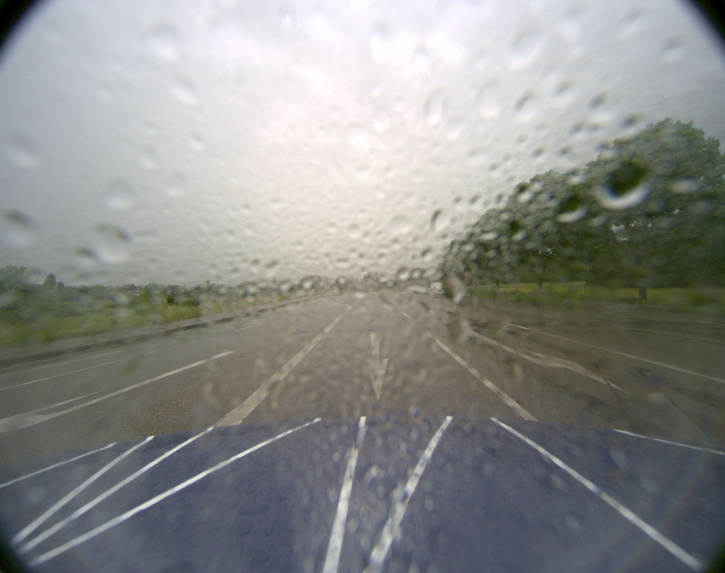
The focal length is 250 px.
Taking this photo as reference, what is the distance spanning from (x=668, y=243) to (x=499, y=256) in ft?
61.8

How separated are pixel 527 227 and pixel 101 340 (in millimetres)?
29551

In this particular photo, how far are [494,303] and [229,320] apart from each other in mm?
18884

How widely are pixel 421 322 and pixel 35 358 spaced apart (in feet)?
40.8

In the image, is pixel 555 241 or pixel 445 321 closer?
pixel 445 321

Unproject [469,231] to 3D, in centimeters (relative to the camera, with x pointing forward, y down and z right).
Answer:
(3695, -838, 1532)

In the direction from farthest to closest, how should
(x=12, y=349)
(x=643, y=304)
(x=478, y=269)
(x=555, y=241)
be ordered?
1. (x=478, y=269)
2. (x=555, y=241)
3. (x=643, y=304)
4. (x=12, y=349)

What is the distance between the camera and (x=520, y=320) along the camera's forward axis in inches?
425

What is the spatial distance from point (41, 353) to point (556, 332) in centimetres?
1607

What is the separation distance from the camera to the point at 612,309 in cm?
1408

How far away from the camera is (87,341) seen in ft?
30.7

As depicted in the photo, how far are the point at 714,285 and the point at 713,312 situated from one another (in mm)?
42714

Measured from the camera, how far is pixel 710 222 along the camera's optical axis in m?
13.4

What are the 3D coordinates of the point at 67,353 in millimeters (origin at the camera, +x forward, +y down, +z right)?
(7819, 1979, -9091)

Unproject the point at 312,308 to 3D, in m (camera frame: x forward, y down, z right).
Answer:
(20.34, 1.54, -4.09)

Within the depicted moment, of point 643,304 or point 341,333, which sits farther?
point 643,304

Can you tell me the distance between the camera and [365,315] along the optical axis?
46.5 feet

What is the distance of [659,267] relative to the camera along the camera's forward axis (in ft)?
138

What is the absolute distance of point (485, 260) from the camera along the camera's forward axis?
36590 millimetres

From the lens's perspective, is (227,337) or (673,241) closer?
(227,337)

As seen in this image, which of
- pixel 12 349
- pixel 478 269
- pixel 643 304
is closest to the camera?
pixel 12 349

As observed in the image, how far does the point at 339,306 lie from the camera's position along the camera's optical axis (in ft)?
71.9

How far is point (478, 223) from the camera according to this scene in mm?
35233
